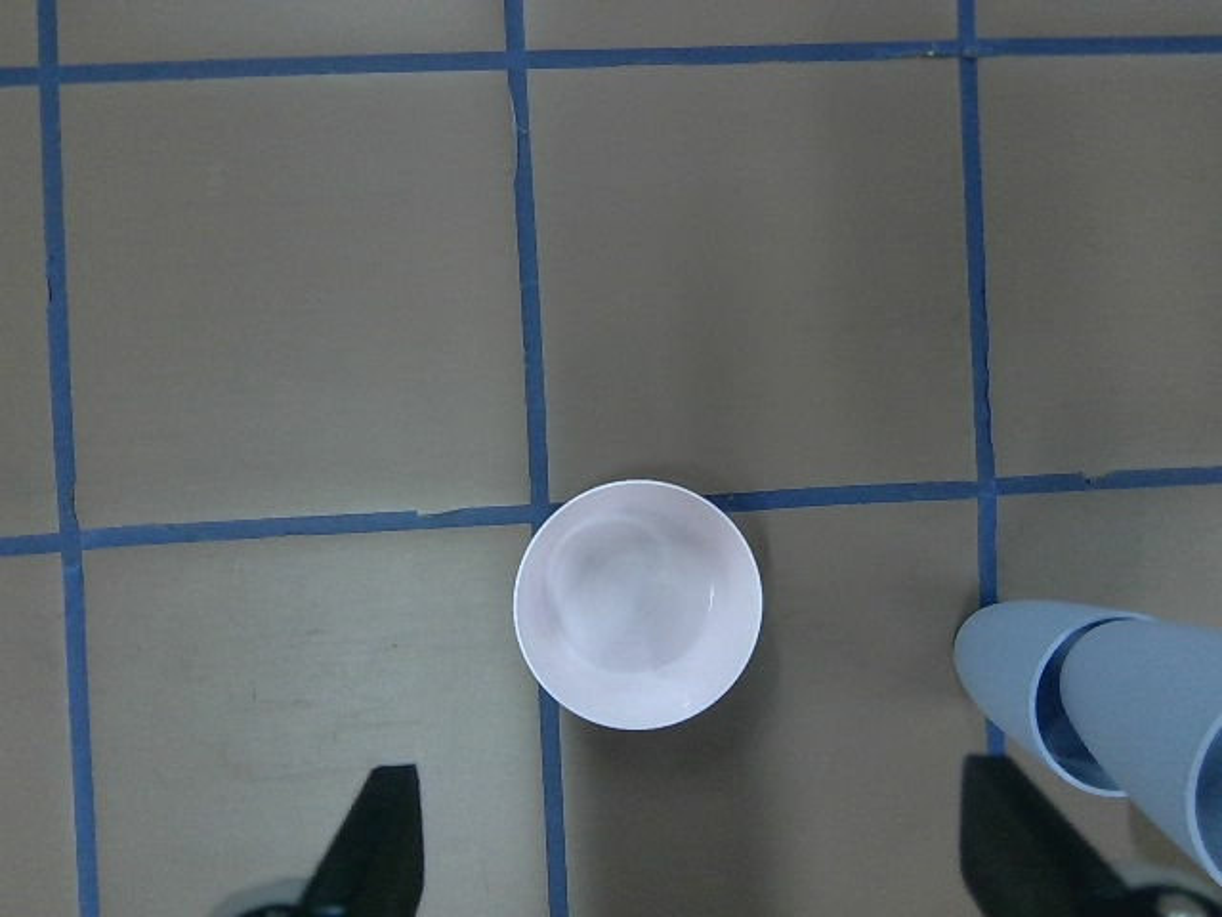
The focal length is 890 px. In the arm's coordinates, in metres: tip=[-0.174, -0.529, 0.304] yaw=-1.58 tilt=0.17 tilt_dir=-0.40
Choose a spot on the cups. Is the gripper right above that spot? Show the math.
Cups: at (1089, 698)
Spot straight below the gripper: (608, 598)
Offset right in the image ≈ 0.188 m
Offset up in the image ≈ -0.033 m
Image right, in the arm's axes = (cos(yaw), sin(yaw)) = (cos(-1.58), sin(-1.58)) = (-0.009, -1.000)
Image up, in the arm's axes = (-sin(yaw), cos(yaw)) = (1.000, -0.009)
Move = offset right · image right + offset up · image up = 0.188 · (-0.009, -1.000) + (-0.033) · (1.000, -0.009) = (-0.035, -0.188) m
Goal = tip + move = (-0.174, -0.529) + (-0.035, -0.188) = (-0.209, -0.717) m
Distance to move = √((-0.035)² + (-0.188)²) = 0.191 m
Lined up (within 0.02 m)? 0.191 ≥ 0.02, so no
